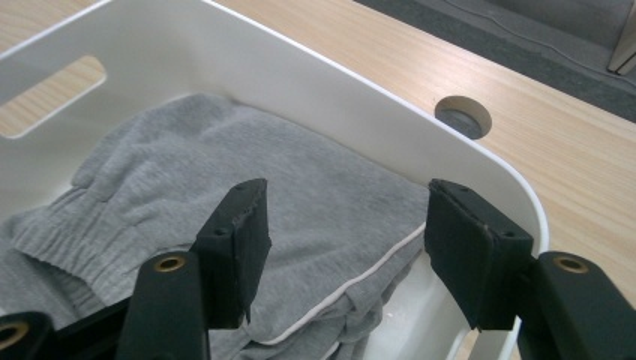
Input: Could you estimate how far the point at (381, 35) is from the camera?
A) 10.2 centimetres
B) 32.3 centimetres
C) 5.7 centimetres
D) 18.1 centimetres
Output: B
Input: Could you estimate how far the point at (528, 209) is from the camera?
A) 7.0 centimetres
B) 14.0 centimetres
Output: B
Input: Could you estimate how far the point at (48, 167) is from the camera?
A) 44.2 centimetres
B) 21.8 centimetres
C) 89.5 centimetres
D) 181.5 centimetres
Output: B
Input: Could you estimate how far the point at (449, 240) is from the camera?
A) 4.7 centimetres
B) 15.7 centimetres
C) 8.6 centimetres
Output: C
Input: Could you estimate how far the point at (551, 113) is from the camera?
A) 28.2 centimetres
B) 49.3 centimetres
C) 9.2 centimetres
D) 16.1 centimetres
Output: A
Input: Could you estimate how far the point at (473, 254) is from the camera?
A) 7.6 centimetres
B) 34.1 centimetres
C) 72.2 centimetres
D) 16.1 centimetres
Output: A
